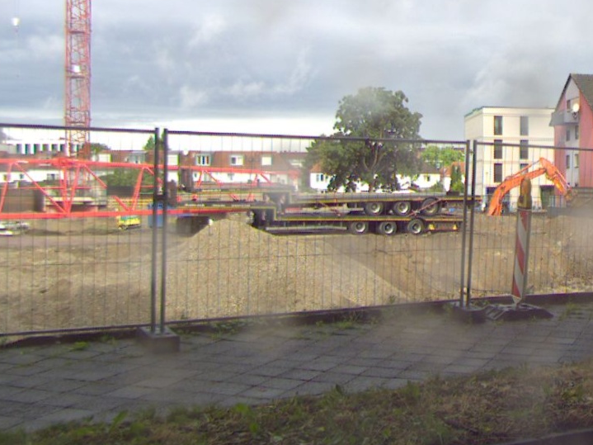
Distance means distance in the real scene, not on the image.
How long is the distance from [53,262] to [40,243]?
469 centimetres

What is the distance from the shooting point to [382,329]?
8.50 m

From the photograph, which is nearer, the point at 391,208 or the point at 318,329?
the point at 318,329

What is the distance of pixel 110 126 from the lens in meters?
7.96

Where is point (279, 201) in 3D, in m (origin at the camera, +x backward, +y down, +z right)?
(-35.27, -0.84, -0.60)

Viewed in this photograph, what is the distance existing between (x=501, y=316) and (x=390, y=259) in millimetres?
25635

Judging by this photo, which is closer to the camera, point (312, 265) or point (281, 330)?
point (281, 330)

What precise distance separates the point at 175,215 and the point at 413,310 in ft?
93.2

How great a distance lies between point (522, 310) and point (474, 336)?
639 millimetres

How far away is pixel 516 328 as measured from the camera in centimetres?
912

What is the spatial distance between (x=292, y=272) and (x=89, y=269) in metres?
5.00

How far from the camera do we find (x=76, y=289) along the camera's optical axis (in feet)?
66.9

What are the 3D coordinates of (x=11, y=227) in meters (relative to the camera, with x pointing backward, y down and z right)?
(-37.12, 0.15, -11.57)

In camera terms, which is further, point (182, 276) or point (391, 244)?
point (391, 244)

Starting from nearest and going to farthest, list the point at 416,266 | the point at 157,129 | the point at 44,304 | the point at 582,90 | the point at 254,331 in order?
the point at 157,129
the point at 254,331
the point at 44,304
the point at 416,266
the point at 582,90

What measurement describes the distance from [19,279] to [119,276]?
8.99ft

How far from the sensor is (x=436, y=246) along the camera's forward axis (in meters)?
35.5

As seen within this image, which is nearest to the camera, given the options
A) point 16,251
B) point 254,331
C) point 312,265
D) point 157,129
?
point 157,129

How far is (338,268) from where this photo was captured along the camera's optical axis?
2315 cm

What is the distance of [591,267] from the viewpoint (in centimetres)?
3564

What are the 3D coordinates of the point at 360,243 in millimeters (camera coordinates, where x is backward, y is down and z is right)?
(-34850, 869, 2795)

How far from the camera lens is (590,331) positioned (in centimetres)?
779

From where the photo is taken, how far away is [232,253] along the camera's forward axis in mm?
20923
